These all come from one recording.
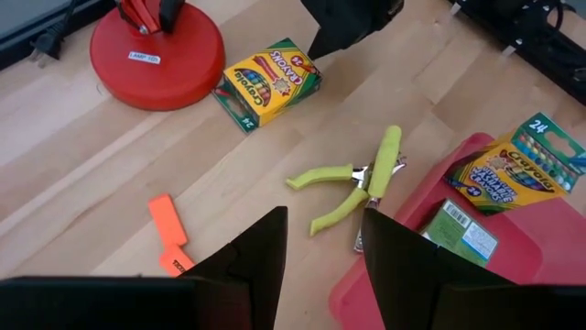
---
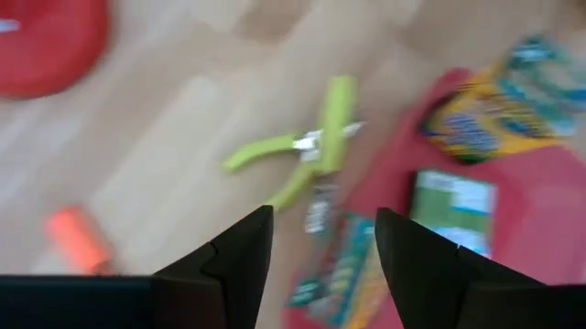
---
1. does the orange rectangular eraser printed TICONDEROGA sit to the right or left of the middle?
left
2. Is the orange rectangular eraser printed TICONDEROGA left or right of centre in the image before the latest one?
left
